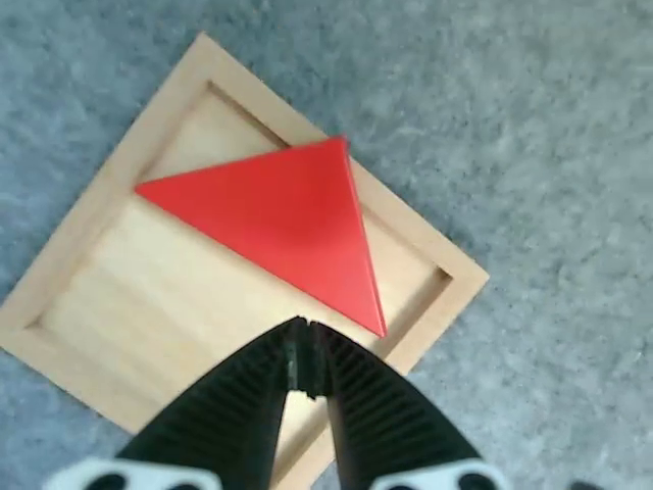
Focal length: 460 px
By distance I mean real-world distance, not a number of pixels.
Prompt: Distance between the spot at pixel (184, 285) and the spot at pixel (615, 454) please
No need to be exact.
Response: Roughly 177 millimetres

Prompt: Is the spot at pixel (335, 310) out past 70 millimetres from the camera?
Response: Yes

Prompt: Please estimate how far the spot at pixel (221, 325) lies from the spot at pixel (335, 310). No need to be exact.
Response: Roughly 40 millimetres

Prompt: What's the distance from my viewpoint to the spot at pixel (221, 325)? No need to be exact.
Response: Roughly 163 millimetres

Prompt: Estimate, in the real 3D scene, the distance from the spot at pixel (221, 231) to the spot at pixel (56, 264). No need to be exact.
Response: Roughly 56 millimetres

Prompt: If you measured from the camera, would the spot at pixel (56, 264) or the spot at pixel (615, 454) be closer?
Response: The spot at pixel (56, 264)

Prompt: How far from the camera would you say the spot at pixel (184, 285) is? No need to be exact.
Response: Roughly 160 millimetres

